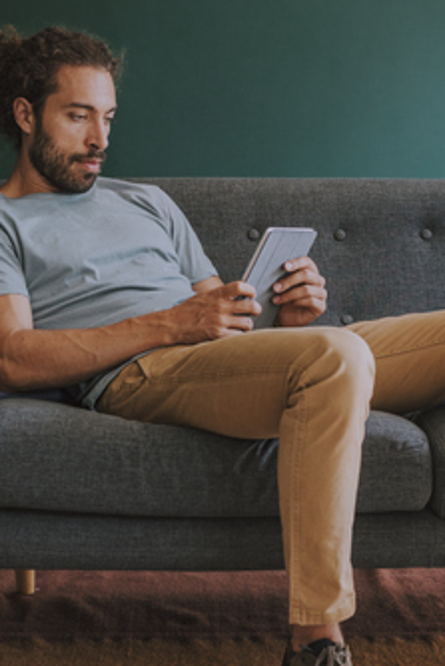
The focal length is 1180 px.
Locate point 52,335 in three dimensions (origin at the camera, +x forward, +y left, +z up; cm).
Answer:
(201, 28, 0)

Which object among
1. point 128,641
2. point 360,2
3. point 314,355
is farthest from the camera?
point 360,2

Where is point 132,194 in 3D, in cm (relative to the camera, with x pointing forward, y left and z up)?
(233, 18, 27)

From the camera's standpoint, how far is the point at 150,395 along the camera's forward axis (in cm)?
196

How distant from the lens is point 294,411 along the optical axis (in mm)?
1801

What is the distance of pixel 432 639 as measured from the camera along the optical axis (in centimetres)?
213

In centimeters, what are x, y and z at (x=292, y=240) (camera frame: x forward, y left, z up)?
(207, -12, 16)

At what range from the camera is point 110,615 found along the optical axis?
2.26 m

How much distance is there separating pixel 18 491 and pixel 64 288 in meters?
0.41

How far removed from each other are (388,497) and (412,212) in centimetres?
78

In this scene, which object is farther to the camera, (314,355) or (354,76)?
(354,76)

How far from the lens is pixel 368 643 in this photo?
6.92 feet

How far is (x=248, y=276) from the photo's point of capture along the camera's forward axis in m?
2.09

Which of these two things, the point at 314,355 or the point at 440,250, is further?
the point at 440,250

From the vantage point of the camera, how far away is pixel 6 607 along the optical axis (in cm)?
229

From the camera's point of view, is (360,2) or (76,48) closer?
(76,48)

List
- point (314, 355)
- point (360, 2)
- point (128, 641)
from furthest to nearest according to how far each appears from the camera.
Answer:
point (360, 2) → point (128, 641) → point (314, 355)

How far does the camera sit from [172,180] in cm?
249

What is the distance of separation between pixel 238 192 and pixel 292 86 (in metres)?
0.97

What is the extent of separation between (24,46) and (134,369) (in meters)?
0.74

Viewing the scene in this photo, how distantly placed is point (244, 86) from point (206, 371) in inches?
64.5

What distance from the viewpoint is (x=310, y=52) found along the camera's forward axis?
3325 mm

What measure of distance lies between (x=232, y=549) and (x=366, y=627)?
393 millimetres
